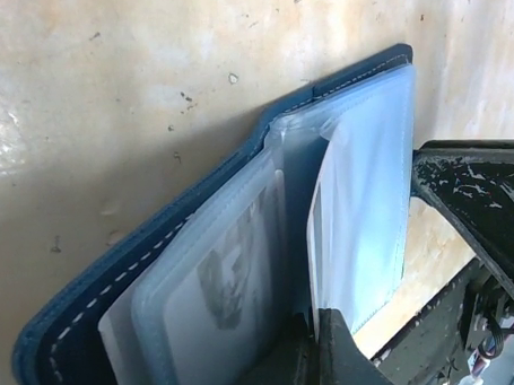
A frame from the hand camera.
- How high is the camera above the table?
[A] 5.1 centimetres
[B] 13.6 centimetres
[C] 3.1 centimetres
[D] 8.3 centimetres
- [D]
